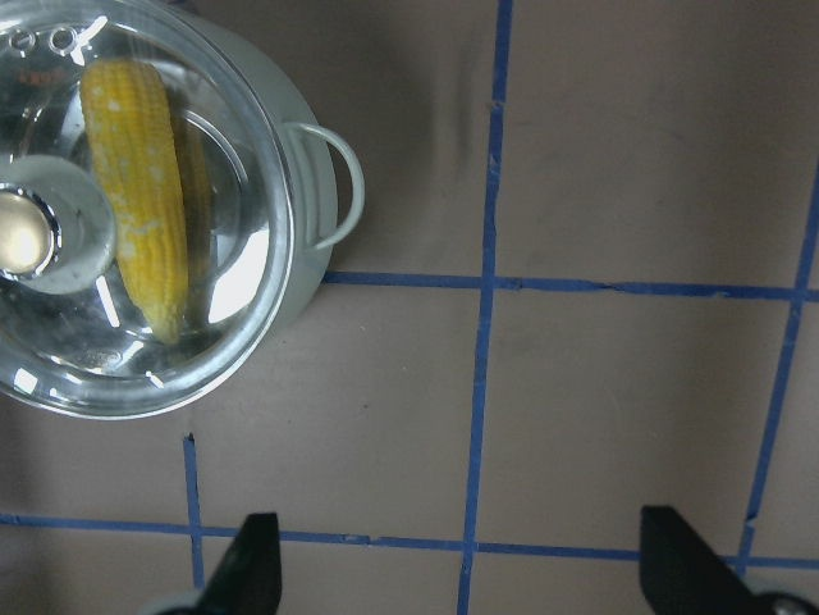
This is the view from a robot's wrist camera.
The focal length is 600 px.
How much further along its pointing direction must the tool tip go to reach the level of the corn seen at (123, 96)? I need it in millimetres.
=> 205 mm
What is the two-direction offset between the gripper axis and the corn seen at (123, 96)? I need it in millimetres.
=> 181 mm left / 159 mm up
